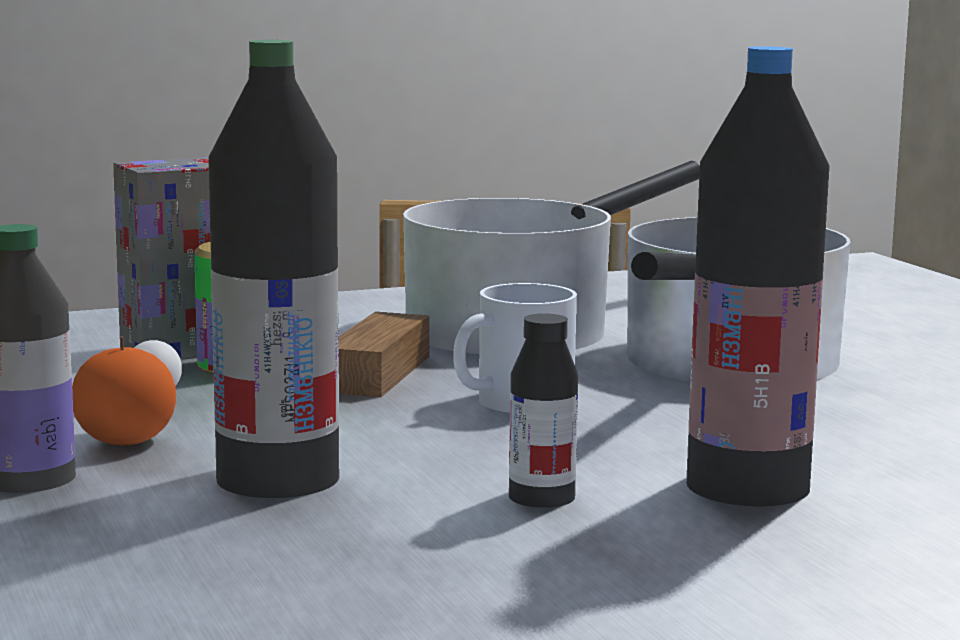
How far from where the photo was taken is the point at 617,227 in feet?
9.344

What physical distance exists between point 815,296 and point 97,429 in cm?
53.4

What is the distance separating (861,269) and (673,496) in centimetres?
86.5

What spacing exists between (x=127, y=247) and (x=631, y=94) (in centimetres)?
239.2

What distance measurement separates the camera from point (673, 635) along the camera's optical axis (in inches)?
38.19

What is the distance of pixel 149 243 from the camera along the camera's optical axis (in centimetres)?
151.2

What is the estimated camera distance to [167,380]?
1.290 m

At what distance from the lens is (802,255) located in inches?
45.27

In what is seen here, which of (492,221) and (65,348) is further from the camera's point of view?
(492,221)

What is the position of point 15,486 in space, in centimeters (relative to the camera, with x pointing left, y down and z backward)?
(32.4, 11.6, -119.2)

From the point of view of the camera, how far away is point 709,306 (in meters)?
1.172

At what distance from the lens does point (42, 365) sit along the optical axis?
3.868 feet

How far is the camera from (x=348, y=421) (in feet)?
4.494

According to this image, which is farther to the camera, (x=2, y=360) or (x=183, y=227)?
(x=183, y=227)

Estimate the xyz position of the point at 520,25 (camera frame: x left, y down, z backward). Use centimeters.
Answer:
(-8.9, -64.9, -376.9)

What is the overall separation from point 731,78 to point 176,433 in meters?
2.650

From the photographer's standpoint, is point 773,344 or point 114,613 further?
point 773,344
